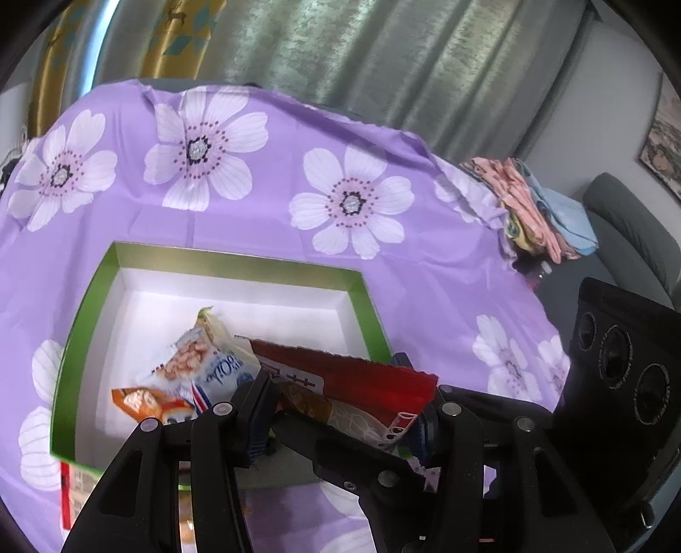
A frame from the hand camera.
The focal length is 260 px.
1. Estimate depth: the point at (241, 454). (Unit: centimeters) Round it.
6
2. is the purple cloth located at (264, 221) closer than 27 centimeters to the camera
no
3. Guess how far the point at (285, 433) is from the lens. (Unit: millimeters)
88
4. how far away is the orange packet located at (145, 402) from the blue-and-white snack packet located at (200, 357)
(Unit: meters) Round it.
0.06
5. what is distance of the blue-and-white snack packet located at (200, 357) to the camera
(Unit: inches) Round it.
6
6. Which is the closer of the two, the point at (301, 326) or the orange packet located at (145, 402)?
orange packet located at (145, 402)
